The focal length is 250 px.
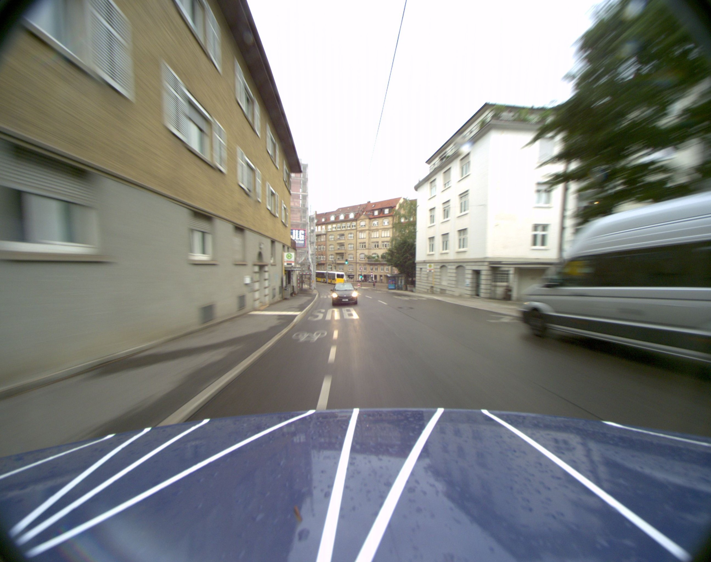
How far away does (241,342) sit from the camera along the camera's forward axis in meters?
6.63

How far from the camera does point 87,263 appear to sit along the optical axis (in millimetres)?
4234

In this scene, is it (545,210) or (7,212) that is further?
(545,210)

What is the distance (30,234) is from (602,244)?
9894 millimetres

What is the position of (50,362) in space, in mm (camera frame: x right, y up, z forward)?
(-4411, -1129, 3594)

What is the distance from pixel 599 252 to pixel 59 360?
9.78 meters

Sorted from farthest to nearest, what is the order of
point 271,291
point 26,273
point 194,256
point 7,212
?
point 271,291 → point 194,256 → point 7,212 → point 26,273

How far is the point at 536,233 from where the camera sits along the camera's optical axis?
795 inches

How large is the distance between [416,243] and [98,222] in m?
33.5

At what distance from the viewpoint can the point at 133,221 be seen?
500cm

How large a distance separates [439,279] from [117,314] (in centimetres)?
2749

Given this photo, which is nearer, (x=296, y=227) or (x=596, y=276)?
(x=596, y=276)

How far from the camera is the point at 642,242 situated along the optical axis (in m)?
4.52

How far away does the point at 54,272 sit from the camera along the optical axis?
3632mm

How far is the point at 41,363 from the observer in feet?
11.4

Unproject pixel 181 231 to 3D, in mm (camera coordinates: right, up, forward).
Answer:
(-4558, 1349, 6474)

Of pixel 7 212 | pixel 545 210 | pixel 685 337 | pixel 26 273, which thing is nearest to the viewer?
pixel 26 273

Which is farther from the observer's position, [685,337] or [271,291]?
[271,291]

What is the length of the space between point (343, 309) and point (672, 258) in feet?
42.6

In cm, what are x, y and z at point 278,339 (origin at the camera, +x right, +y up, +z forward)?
(-224, -159, 710)

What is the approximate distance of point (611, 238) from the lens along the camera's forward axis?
5.08 m

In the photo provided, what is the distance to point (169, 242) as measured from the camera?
605 centimetres

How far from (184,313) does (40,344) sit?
3.14 m
